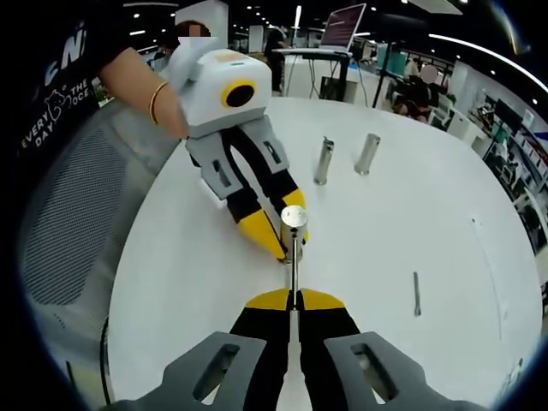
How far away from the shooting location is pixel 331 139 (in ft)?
1.064

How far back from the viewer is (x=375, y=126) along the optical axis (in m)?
0.399

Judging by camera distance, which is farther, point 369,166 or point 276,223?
point 369,166

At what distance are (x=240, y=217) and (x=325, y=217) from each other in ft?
0.354

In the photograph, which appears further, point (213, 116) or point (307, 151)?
point (307, 151)

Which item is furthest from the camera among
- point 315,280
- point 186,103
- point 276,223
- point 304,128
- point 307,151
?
point 304,128

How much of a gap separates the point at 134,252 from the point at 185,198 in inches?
4.01

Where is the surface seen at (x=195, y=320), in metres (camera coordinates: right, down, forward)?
(-0.082, 0.102, 0.128)

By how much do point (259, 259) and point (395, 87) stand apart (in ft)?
8.541

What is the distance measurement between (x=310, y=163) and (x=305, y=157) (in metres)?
0.017

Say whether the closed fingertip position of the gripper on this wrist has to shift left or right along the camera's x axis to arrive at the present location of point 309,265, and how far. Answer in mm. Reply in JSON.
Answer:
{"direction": "right", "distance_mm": 20}

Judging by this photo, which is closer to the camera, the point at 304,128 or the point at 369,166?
the point at 369,166

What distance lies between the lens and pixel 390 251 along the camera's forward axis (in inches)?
7.13

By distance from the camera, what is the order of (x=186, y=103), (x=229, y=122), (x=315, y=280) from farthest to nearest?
1. (x=315, y=280)
2. (x=229, y=122)
3. (x=186, y=103)

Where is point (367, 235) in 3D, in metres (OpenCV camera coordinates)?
(0.096, 0.031, 0.194)

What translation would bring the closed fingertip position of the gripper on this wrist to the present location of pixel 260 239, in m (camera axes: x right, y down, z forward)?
(-0.024, -0.038, 0.017)

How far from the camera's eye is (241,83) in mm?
98

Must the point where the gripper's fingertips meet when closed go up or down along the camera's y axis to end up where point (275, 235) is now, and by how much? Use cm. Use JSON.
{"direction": "up", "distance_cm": 4.1}

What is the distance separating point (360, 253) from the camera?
0.180 metres

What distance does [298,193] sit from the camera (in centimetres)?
16.4

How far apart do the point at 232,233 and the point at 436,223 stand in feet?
0.957

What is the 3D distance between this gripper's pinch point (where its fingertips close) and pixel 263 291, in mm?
39

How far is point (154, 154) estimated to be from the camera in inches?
10.91

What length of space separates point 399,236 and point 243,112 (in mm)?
220

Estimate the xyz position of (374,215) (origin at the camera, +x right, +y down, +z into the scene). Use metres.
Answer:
(0.115, 0.008, 0.213)

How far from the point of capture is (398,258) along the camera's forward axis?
0.574 ft

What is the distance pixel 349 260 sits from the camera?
17.4 cm
